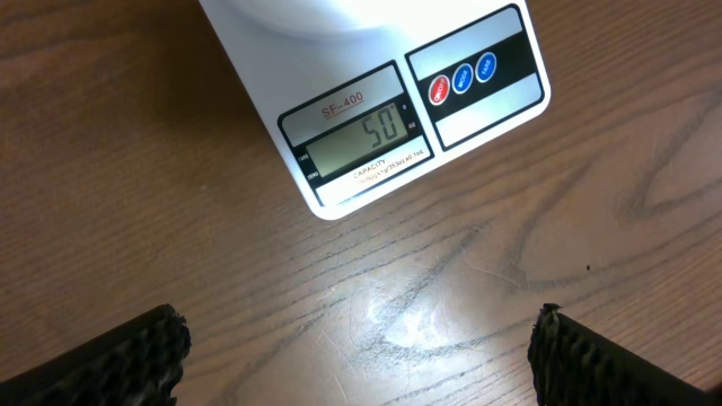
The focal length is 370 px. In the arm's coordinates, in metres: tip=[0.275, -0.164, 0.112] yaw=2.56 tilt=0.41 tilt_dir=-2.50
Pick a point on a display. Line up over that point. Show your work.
Display: pixel (377, 131)
Where the gripper would land: (332, 246)
Offset right in the picture ≈ 0.022 m
Offset up in the picture ≈ 0.065 m
Picture right, in the arm's axes = (cos(yaw), sin(yaw)) = (cos(2.56), sin(2.56)) = (-0.836, 0.549)
Picture up, in the arm's axes = (-sin(yaw), cos(yaw)) = (-0.549, -0.836)
Move = offset right × picture right + offset up × picture up = 0.022 × (-0.836, 0.549) + 0.065 × (-0.549, -0.836) = (-0.054, -0.042) m
Goal = tip + move = (0.275, -0.164) + (-0.054, -0.042) = (0.221, -0.206) m
Distance to move = √((-0.054)² + (-0.042)²) = 0.068 m
Lined up before moving (within 0.02 m)? 0.068 ≥ 0.02, so no
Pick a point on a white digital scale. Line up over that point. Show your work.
White digital scale: pixel (389, 82)
Where the gripper would land: (332, 246)
Offset right in the picture ≈ 0.028 m
Offset up in the picture ≈ 0.089 m
Picture right, in the arm's axes = (cos(yaw), sin(yaw)) = (cos(2.56), sin(2.56)) = (-0.836, 0.549)
Picture up, in the arm's axes = (-sin(yaw), cos(yaw)) = (-0.549, -0.836)
Move = offset right × picture right + offset up × picture up = 0.028 × (-0.836, 0.549) + 0.089 × (-0.549, -0.836) = (-0.072, -0.059) m
Goal = tip + move = (0.275, -0.164) + (-0.072, -0.059) = (0.203, -0.223) m
Distance to move = √((-0.072)² + (-0.059)²) = 0.093 m
Lined up before moving (within 0.02 m)? 0.093 ≥ 0.02, so no
